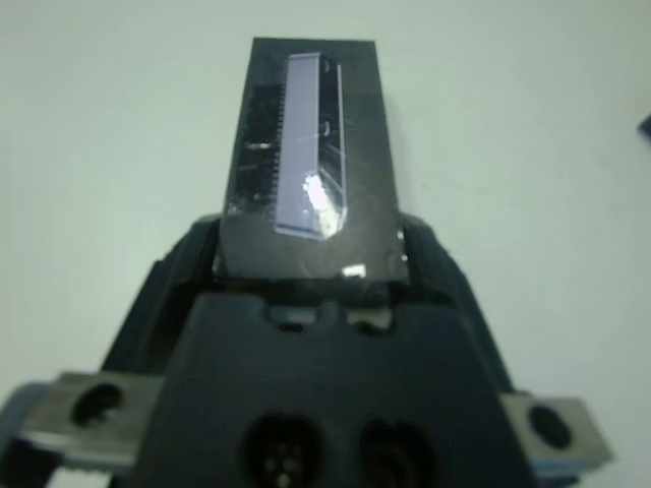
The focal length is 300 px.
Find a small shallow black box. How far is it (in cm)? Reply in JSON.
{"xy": [310, 208], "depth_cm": 9.3}
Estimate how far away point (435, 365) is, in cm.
5.0
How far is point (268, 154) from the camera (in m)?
0.102
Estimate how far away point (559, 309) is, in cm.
13.8
